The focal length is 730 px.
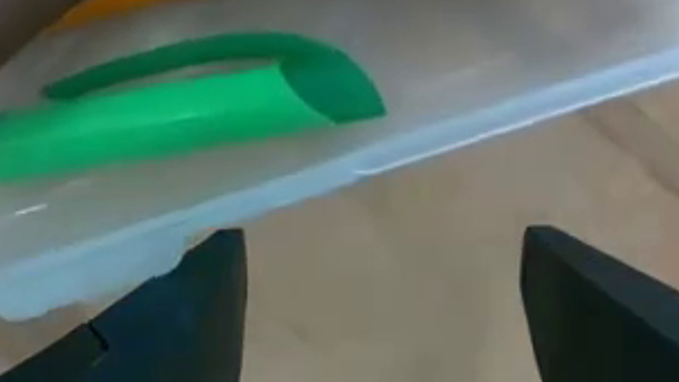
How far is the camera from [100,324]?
7.4 centimetres

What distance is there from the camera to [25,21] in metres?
0.10

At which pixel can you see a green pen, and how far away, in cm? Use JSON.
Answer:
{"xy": [1, 147], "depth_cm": 11.6}

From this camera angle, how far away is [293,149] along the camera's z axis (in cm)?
12.3

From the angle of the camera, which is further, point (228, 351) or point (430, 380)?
point (430, 380)

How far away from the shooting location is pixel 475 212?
0.12 metres

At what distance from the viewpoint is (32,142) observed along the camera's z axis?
0.12 m

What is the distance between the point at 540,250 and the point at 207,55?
0.06 metres

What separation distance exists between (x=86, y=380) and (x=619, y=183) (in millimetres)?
89

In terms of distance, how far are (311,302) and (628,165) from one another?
0.06 metres

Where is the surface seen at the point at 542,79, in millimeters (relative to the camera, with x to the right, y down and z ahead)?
(33, -18, 119)

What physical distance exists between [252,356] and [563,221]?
5.6cm

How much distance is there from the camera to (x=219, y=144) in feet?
0.41

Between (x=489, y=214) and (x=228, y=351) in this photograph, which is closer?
(x=228, y=351)

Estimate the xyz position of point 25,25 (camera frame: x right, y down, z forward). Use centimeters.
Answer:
(-4.5, -2.4, 10.4)

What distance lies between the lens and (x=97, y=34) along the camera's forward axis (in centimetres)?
12.4

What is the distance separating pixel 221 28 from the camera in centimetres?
12.3
